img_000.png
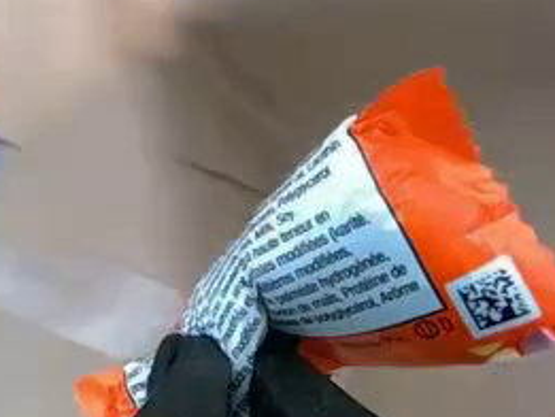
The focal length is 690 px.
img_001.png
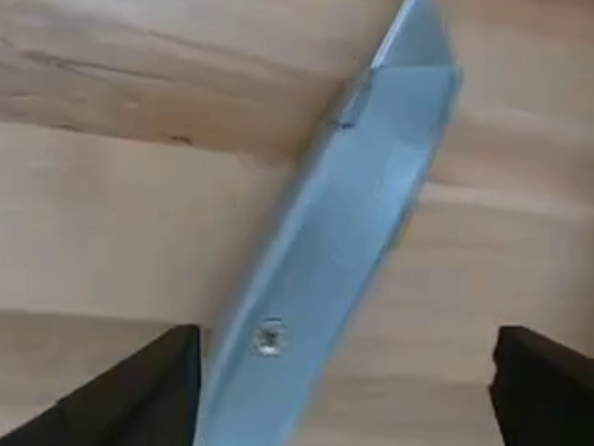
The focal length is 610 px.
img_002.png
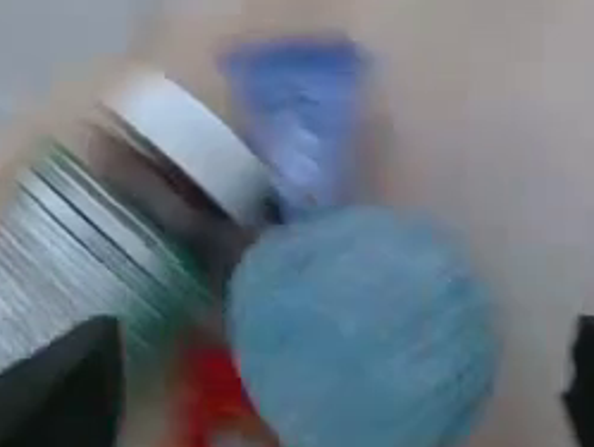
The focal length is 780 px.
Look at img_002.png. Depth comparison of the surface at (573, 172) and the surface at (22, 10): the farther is the surface at (22, 10).
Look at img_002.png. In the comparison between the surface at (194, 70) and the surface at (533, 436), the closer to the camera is the surface at (533, 436).
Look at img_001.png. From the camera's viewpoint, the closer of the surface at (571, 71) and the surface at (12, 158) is the surface at (12, 158).
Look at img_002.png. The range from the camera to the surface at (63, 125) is 27.8 cm.
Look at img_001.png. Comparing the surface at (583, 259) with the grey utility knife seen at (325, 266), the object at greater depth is the surface at (583, 259).
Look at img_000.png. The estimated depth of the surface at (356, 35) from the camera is 28.1 cm.
